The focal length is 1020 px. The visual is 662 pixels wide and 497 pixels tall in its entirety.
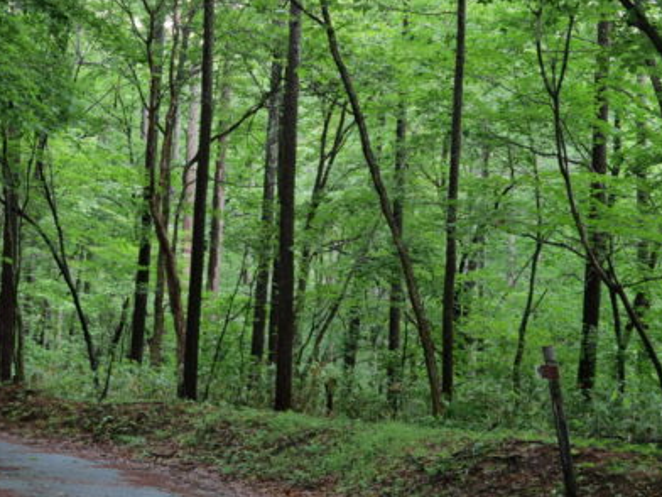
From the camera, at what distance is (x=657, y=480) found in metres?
9.80

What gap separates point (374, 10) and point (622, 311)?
9.00 meters

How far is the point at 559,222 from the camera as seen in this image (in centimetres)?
1762

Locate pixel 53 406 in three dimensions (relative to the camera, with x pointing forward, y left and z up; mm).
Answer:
(20384, 5564, -3143)

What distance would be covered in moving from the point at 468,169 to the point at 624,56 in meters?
24.0

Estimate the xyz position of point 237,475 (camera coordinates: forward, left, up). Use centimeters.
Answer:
(1515, 139, -323)

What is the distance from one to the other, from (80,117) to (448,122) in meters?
9.65

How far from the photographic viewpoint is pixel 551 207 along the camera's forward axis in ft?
63.2

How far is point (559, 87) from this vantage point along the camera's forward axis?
16351 mm

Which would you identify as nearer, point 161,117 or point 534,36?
point 534,36

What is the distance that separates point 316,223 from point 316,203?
2.70ft

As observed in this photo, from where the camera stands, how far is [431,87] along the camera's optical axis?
21.5 metres

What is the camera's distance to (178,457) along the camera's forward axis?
16.6m

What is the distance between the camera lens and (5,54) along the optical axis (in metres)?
10.8

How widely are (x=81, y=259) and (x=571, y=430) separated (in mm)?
18936

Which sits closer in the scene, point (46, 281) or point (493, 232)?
point (493, 232)

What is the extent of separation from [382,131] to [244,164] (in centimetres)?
440

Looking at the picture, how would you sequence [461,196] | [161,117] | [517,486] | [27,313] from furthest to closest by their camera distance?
[27,313] → [161,117] → [461,196] → [517,486]

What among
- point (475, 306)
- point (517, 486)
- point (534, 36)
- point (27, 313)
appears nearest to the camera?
point (517, 486)

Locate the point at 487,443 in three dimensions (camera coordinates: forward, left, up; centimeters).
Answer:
(1275, -179, -225)

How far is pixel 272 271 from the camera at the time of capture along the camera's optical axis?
23543mm

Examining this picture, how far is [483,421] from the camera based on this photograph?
1711 cm

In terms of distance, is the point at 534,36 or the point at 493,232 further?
the point at 493,232
